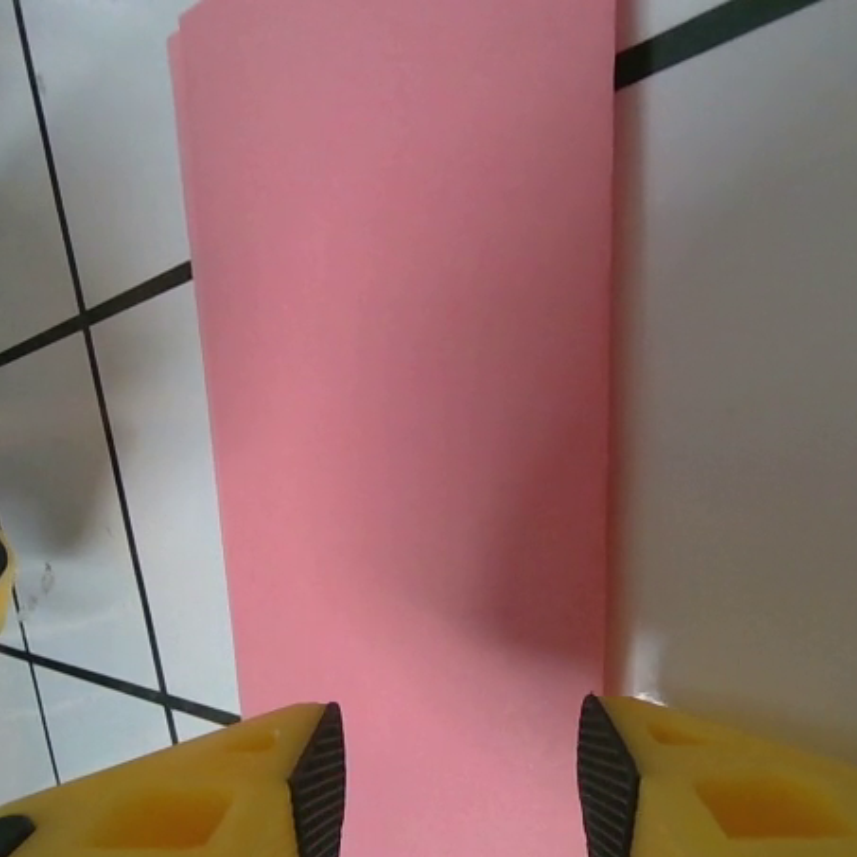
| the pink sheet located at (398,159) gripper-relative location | 1 cm left / 6 cm up / 5 cm forward |
